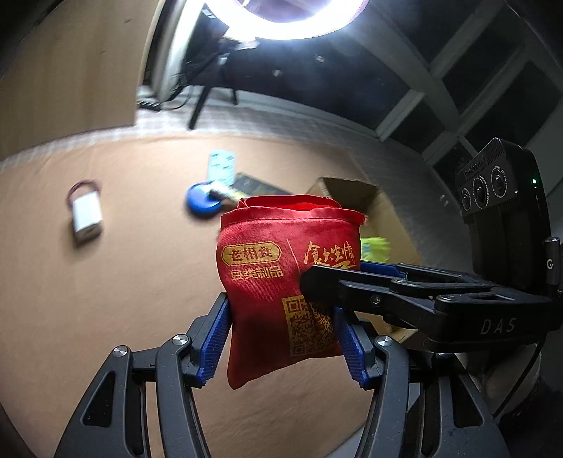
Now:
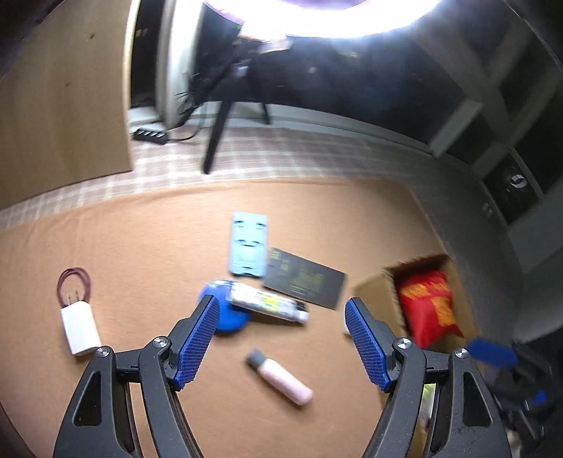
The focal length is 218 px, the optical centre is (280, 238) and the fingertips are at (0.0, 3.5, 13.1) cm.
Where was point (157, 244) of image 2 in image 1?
[154, 165]
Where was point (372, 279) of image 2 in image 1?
[310, 188]
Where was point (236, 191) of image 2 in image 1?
[212, 140]
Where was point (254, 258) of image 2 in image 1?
[226, 175]
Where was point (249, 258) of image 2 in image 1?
[222, 174]
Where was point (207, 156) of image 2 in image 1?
[191, 120]
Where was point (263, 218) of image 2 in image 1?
[232, 154]
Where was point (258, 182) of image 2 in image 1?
[228, 137]
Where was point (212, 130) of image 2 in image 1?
[196, 105]
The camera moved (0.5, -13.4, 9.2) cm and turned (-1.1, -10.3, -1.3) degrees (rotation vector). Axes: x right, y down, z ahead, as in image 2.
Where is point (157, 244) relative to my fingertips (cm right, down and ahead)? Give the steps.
In image 1: (154, 165)
Lens distortion: too large to triangulate
Depth by eye ≈ 23.0 cm
Right of the camera ≈ -14.7 cm
Down from the camera ≈ 0.7 cm
Offset = (right, down, depth) − fingertips = (-14.7, 0.7, 23.0) − (0.0, 3.5, 13.1) = (-14.7, -2.8, 9.9) cm
If I closed now, would that point be between the fingertips? no
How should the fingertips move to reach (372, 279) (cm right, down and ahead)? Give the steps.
In image 1: (310, 188)
Lens distortion: small
Corrected for the turn = (310, 188) rotated by (1.1, 10.3, 1.3) degrees = (353, 182)
Disparity in y = 182 − 279 = -97 px
Pixels from centre = 182 − 238 = -56 px
Depth = (focal length × move down − pixels from centre × move ahead) ÷ disparity = (218 × (-13.4) − (-56) × 9.2) ÷ (-97) = (-2921.2 − (-515.2)) ÷ (-97) = -2406 ÷ (-97) = 24.8 cm
Right of the camera ≈ 11.3 cm
Down from the camera ≈ 5.0 cm
Offset = (right, down, depth) − fingertips = (11.3, 5.0, 24.8) − (0.0, 3.5, 13.1) = (11.3, 1.5, 11.7) cm
If I closed now, would that point be between the fingertips? no
